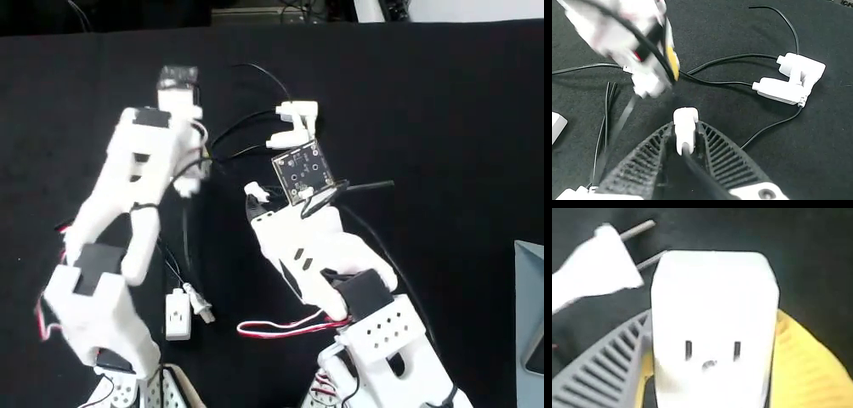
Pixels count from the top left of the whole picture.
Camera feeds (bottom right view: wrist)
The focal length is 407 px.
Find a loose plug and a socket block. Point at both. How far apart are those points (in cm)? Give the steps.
Loose plug: pixel (591, 274), depth ≈ 14.3 cm
Socket block: pixel (711, 300), depth ≈ 9.9 cm
Gap across the image ≈ 4.1 cm
Depth gap = 14.3 - 9.9 = 4.4 cm
Total distance = √(gap across the image² + depth gap²) = √(4.1² + 4.4²) = 6.0 cm
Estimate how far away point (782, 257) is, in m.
0.159
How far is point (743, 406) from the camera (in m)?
0.112
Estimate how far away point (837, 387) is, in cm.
8.8
